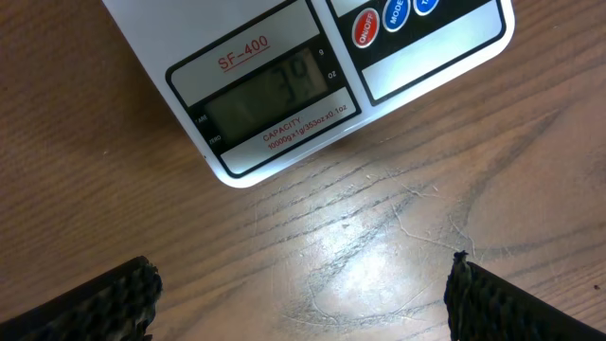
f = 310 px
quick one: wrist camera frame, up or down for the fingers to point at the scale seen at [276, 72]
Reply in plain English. Should be up.
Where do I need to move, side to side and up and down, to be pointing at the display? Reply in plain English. Roughly 20 millimeters left and 39 millimeters up.
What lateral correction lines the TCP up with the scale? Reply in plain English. 11 millimeters left, more or less.
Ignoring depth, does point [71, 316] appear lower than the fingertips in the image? Yes.
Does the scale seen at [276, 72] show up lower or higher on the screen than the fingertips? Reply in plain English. The scale seen at [276, 72] is higher in the picture.
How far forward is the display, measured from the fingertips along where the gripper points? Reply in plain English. About 64 millimeters, forward only.
